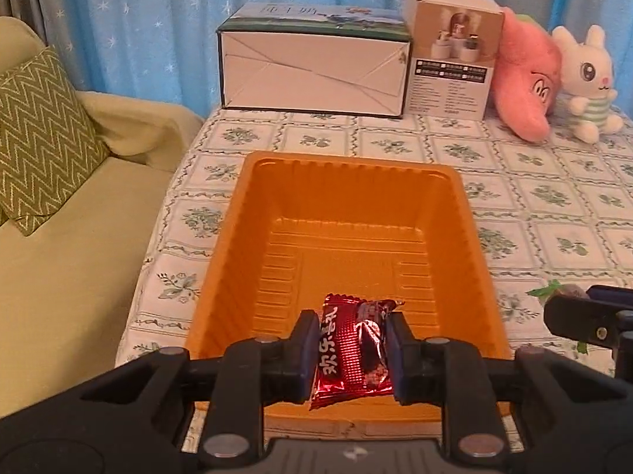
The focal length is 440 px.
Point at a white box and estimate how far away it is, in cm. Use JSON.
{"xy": [313, 72], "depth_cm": 60.1}
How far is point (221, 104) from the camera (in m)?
0.63
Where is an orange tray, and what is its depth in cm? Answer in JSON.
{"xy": [249, 220], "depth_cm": 38.3}
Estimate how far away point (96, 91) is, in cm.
116.7
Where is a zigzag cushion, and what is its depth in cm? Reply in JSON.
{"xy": [16, 133], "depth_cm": 80.6}
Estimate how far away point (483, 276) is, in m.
0.33
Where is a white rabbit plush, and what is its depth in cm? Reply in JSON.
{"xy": [591, 83], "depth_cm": 59.8}
